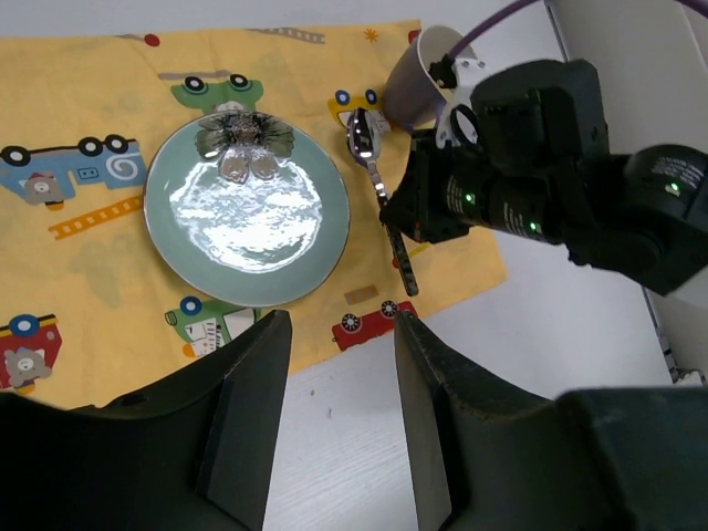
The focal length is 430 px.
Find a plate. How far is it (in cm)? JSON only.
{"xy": [246, 210], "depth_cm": 42.7}
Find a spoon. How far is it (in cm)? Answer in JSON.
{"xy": [368, 149], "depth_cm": 47.4}
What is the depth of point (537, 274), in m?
0.596
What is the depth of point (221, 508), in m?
0.077
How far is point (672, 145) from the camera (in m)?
0.267
